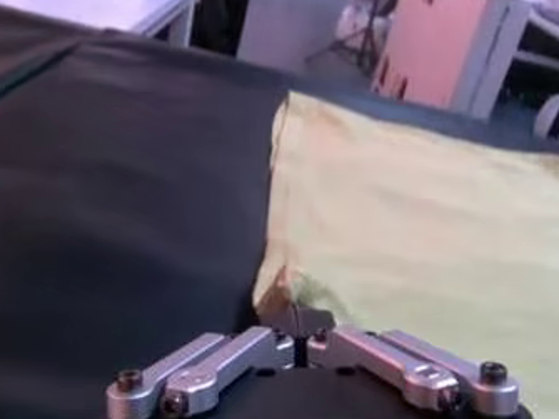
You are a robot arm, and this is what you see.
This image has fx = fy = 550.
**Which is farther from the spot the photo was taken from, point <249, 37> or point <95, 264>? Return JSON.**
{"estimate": "point <249, 37>"}

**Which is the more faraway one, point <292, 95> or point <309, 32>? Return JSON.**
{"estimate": "point <309, 32>"}

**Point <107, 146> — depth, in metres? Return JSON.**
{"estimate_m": 0.452}

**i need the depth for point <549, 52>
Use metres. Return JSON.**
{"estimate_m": 3.793}

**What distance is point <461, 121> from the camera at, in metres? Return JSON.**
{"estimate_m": 0.695}

